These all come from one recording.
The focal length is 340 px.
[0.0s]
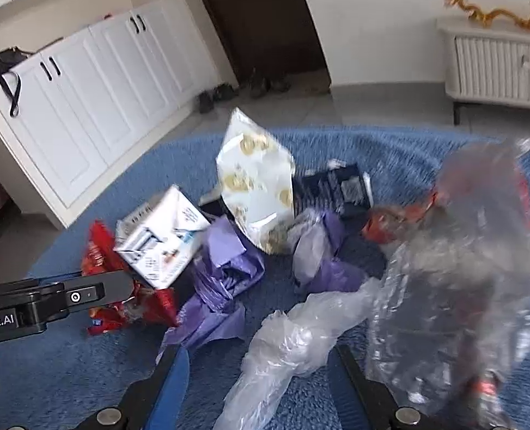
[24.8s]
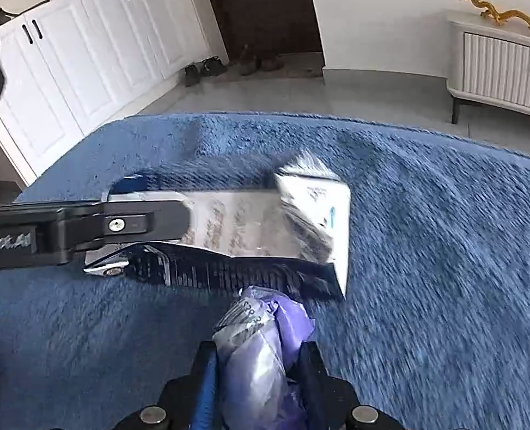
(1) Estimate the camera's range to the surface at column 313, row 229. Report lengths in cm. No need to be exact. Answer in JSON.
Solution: {"answer_cm": 14}
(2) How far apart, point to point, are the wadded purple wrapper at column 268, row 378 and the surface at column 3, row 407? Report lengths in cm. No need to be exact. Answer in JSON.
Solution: {"answer_cm": 17}
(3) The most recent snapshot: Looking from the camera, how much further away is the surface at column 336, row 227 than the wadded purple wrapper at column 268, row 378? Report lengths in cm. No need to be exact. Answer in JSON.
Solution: {"answer_cm": 4}
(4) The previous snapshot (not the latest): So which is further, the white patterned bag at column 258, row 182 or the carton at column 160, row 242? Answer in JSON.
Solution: {"answer": "white patterned bag"}
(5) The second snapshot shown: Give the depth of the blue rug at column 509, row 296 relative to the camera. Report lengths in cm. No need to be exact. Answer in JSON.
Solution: {"answer_cm": 12}
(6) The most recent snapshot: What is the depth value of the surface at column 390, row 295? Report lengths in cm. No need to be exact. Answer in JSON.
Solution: {"answer_cm": 14}
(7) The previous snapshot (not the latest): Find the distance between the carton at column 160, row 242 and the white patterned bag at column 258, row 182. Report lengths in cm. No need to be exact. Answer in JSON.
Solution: {"answer_cm": 7}
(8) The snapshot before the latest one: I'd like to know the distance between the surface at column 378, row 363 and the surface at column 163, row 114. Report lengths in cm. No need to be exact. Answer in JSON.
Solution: {"answer_cm": 232}
